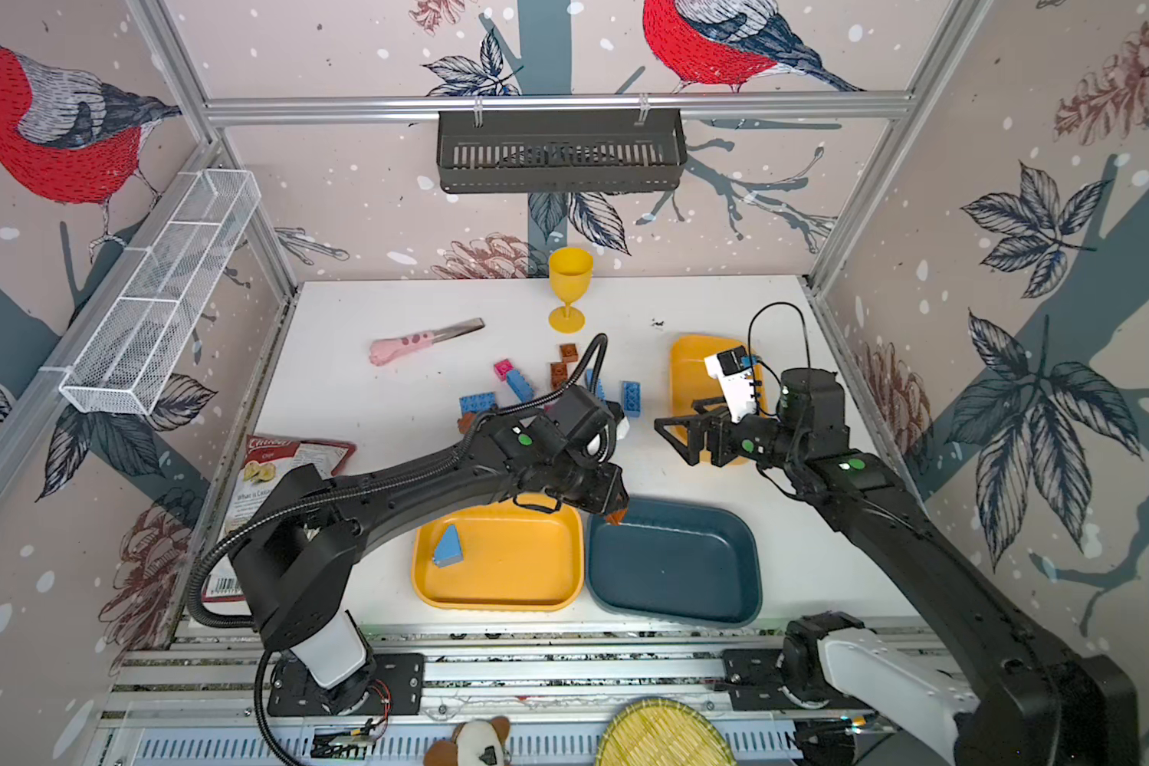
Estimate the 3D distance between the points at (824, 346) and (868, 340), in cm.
7.9
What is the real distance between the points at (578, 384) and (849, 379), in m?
0.743
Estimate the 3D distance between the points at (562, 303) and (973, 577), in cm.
78.0
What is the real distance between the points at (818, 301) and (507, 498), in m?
1.016
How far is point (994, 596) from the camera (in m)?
0.457
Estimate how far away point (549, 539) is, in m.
0.875
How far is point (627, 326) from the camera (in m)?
1.177
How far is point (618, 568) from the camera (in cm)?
84.1
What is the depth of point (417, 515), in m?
0.511
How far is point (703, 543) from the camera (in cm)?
87.2
